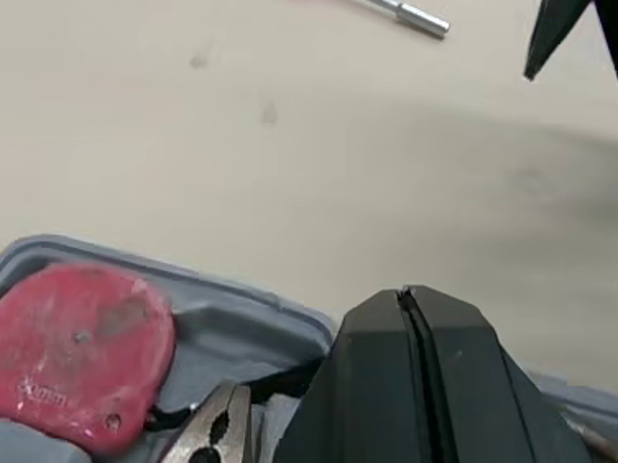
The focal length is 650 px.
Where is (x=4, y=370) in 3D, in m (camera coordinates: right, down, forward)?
(-0.089, 0.041, 0.194)

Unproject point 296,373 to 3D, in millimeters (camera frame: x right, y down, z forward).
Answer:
(-4, 46, 208)

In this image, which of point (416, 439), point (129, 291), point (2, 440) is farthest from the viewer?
point (129, 291)

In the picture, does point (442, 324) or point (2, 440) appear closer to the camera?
point (442, 324)

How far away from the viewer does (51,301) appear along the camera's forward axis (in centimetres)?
21.0

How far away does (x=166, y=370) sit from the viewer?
0.20 m

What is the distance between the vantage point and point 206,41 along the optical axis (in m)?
0.35

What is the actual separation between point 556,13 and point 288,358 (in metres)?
0.14

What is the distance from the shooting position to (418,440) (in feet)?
0.20

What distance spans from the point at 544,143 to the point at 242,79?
0.522 feet

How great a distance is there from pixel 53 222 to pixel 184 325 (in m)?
0.07

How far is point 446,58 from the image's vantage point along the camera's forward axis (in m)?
0.37

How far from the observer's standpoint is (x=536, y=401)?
0.07 m

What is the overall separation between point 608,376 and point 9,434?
20.5 centimetres

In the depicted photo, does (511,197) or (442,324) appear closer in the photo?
(442,324)

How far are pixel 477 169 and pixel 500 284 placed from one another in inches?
2.77

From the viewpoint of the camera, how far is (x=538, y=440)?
0.06m

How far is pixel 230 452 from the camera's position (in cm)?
18.7

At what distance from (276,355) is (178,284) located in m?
0.04

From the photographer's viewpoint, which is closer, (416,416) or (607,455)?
(416,416)

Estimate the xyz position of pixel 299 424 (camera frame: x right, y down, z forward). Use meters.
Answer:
(-0.001, 0.021, 0.068)

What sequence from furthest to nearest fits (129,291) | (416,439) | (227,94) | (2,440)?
(227,94) → (129,291) → (2,440) → (416,439)

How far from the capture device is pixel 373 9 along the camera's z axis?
393mm
